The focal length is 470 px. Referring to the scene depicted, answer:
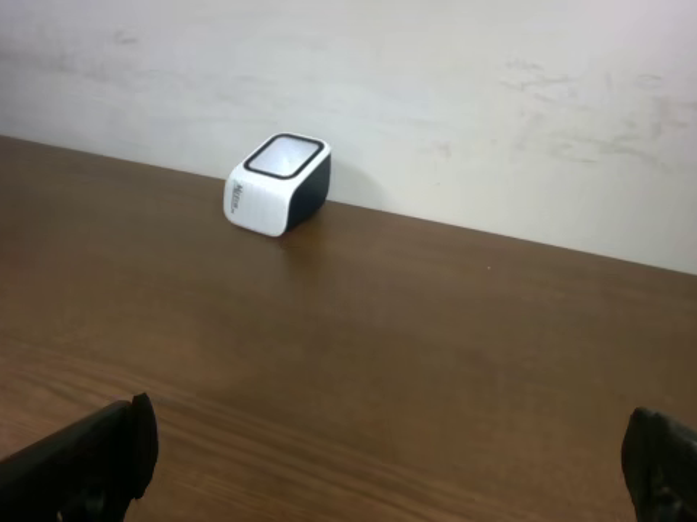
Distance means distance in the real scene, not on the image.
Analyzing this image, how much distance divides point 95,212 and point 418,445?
18.73 inches

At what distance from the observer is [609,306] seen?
0.475 metres

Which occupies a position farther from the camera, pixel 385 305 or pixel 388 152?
pixel 388 152

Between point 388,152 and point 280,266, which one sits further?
point 388,152

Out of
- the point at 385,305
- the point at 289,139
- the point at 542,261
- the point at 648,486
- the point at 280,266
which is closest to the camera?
the point at 648,486

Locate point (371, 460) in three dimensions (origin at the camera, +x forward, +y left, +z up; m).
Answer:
(0.297, -0.015, -0.126)

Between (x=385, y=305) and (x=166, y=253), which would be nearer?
(x=385, y=305)

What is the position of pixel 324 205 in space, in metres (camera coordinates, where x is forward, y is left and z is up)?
(0.655, 0.032, 0.077)

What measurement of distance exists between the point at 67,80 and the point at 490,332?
70.6cm

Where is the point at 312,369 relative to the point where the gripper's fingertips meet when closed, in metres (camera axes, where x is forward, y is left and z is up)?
(0.273, 0.033, -0.049)

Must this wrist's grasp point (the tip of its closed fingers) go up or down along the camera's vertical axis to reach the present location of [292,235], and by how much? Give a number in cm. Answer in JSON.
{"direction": "up", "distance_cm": 6.5}

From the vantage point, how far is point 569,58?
1.660 ft

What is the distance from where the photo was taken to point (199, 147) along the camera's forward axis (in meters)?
0.700

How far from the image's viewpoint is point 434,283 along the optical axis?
1.615 feet

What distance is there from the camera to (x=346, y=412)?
0.330 metres

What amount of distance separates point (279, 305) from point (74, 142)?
54.4 cm

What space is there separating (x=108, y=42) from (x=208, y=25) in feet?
0.536

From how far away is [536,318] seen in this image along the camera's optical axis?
1.468ft

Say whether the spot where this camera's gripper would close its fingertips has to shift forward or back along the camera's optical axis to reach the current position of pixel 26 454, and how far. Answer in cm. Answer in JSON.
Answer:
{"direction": "back", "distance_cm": 2.3}

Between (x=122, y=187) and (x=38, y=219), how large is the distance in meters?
0.121

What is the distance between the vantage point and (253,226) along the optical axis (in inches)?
22.14

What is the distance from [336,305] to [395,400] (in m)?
0.128

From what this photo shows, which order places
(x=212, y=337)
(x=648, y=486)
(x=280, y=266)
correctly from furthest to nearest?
(x=280, y=266)
(x=212, y=337)
(x=648, y=486)

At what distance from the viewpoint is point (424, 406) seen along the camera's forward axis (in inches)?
13.36

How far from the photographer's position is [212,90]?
25.81 inches

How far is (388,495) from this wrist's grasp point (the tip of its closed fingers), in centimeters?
21.0

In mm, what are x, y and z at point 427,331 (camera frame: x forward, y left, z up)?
(420, -72, -63)
